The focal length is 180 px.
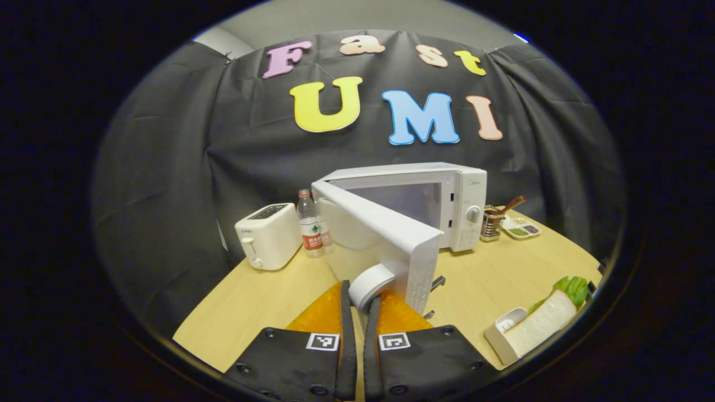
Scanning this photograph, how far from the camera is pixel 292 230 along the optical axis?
0.579 meters

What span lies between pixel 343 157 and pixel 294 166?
0.227 metres

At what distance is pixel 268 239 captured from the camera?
447mm

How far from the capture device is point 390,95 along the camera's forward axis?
677 millimetres

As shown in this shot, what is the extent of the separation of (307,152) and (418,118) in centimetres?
53.8

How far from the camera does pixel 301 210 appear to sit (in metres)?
0.528

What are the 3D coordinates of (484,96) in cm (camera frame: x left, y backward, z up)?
(-73.3, -65.5, 72.2)

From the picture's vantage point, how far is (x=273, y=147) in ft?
2.332

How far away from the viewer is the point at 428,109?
694 millimetres

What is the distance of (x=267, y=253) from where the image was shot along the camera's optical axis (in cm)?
45.1

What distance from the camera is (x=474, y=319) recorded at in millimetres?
220

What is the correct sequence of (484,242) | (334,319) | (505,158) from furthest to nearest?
1. (505,158)
2. (484,242)
3. (334,319)

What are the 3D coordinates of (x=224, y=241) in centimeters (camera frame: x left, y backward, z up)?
(77.6, -80.0, -23.9)

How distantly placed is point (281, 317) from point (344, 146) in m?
0.733

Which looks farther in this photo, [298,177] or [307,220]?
[298,177]

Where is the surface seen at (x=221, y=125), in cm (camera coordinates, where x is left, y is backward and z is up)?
(73.3, -65.2, 48.0)

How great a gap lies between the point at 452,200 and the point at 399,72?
773 millimetres

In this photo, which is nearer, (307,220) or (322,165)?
(307,220)

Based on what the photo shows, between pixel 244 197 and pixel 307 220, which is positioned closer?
pixel 307 220

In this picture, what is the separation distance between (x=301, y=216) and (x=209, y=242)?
59.4cm

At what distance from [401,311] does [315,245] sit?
489 mm

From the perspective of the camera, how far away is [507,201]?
0.798 metres

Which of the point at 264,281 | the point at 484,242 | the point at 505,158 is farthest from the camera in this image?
the point at 505,158
